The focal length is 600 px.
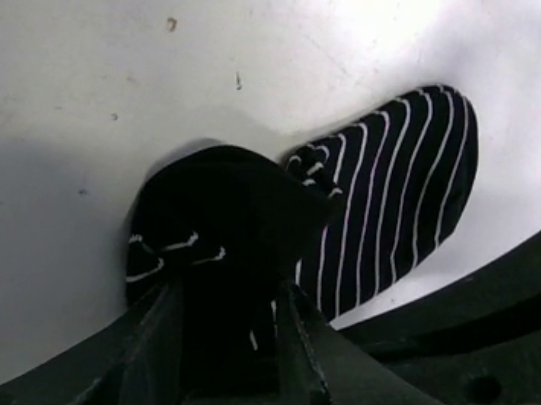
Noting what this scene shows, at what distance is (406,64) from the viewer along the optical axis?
0.662 feet

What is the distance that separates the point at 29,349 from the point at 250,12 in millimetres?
93

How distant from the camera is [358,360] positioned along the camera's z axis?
3.70 inches

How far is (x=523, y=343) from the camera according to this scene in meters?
0.141

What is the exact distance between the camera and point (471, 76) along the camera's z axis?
24.1 cm

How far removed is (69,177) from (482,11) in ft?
0.567

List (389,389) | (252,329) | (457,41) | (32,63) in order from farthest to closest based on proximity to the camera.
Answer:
(457,41)
(252,329)
(32,63)
(389,389)

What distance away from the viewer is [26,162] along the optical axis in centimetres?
11.4

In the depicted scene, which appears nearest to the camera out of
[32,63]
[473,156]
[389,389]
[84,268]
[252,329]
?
[389,389]

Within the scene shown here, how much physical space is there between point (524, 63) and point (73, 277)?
22.9cm

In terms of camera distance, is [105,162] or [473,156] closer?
[105,162]

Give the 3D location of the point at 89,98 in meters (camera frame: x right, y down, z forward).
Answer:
(-0.036, -0.021, 0.119)

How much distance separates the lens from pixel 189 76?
0.136 m

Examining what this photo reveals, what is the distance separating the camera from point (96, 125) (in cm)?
12.3

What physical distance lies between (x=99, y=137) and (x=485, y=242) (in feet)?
0.857

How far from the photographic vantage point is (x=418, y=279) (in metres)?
0.279

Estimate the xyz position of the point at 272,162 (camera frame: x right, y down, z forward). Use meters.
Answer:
(0.000, -0.011, 0.161)

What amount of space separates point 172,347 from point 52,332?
30 mm

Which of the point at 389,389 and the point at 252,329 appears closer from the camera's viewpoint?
the point at 389,389

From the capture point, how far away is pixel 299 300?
0.128 meters

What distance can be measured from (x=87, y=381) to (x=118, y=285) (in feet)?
0.207

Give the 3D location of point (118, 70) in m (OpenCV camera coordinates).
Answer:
(-0.031, -0.027, 0.122)

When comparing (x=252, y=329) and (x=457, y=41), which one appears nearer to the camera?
(x=252, y=329)
